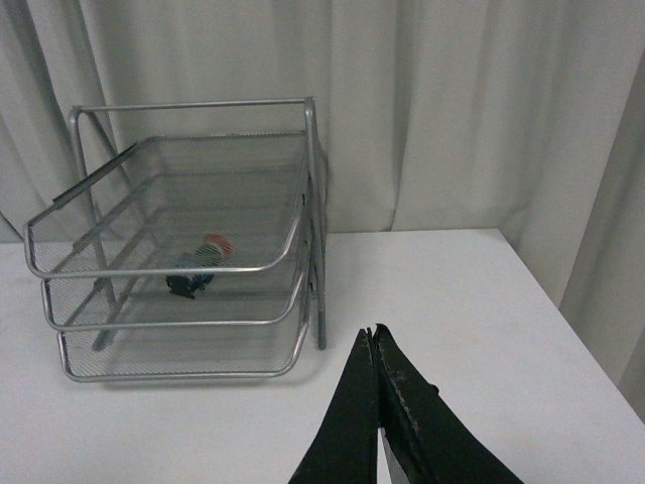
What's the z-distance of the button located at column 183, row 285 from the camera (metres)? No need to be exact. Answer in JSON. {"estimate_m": 0.50}
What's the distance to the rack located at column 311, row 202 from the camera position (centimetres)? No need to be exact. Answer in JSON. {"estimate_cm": 45}
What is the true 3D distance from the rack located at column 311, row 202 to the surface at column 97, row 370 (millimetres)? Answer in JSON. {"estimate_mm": 314}
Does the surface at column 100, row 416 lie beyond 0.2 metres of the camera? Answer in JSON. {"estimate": true}
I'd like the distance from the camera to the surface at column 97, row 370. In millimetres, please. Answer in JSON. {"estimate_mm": 458}
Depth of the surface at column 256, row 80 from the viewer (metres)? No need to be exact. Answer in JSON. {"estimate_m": 0.55}
